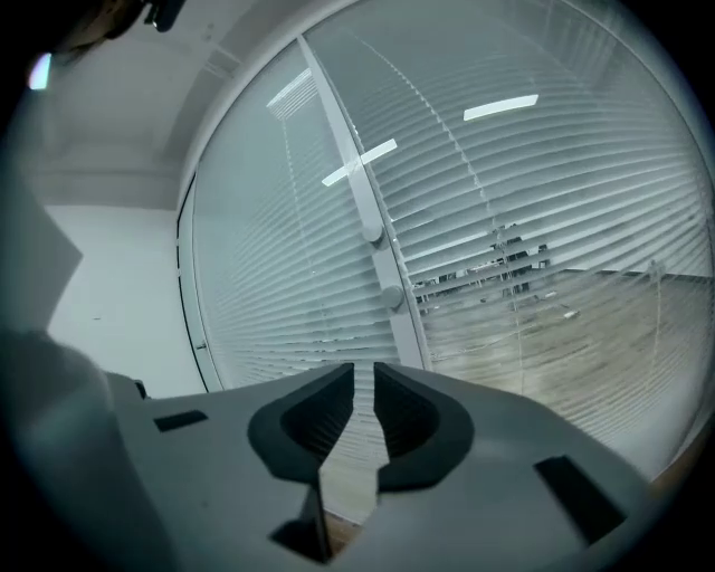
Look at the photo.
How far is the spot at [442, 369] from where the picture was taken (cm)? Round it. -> 25 centimetres.
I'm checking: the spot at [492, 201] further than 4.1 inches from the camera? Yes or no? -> Yes.
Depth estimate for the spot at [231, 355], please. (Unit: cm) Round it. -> 68 centimetres.
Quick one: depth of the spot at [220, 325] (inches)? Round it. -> 28 inches.
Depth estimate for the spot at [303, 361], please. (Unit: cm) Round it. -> 42 centimetres.
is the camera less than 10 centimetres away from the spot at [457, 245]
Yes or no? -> No.
